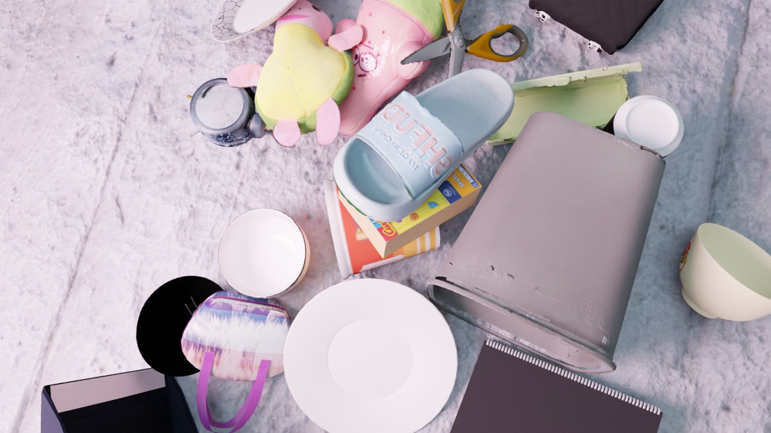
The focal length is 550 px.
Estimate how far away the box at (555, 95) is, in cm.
69.7
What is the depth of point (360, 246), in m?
0.61
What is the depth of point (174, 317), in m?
0.67
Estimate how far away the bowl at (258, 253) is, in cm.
70.7
